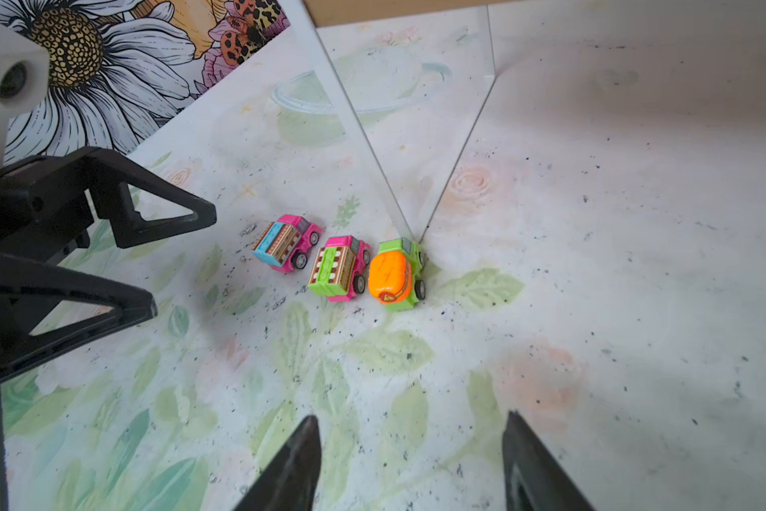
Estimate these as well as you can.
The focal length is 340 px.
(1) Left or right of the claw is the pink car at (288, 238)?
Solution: Left.
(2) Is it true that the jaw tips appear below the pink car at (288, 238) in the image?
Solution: Yes.
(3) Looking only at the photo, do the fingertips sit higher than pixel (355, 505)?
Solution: Yes.
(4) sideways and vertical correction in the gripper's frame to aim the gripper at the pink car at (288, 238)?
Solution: Left by 3.7 inches, down by 1.2 inches.
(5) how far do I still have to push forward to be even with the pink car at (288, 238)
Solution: 6.9 inches.
